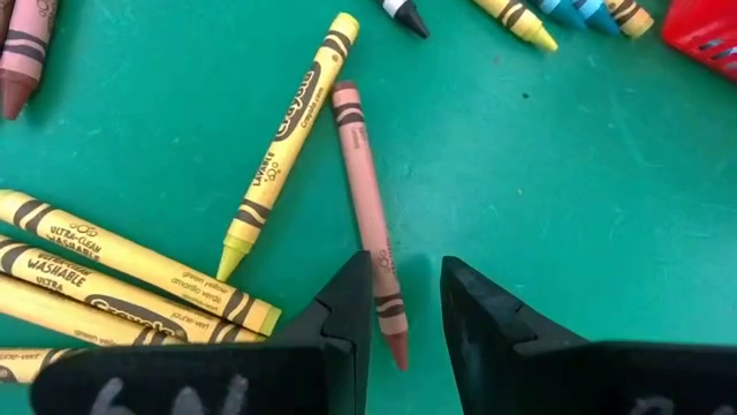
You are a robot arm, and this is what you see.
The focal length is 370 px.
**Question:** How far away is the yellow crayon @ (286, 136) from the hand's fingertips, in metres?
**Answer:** The fingertips are 0.055 metres from the yellow crayon @ (286, 136).

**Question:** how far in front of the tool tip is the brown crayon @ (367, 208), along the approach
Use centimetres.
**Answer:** About 1.3 centimetres along the axis.

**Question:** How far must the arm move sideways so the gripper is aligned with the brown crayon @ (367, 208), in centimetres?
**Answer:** That's 1.2 centimetres to the left.

